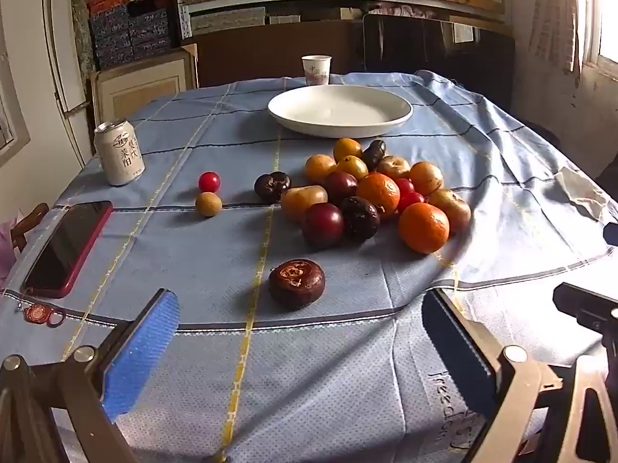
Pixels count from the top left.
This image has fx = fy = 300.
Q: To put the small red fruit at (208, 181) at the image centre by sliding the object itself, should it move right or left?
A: right
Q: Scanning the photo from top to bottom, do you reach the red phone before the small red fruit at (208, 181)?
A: no
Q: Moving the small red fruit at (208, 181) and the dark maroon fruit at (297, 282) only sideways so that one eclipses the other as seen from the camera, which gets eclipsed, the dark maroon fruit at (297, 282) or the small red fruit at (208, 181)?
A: the small red fruit
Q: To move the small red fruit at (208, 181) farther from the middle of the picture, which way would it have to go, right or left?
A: left
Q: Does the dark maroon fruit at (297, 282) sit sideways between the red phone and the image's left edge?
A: no
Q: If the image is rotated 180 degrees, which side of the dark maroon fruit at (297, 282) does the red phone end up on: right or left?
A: right
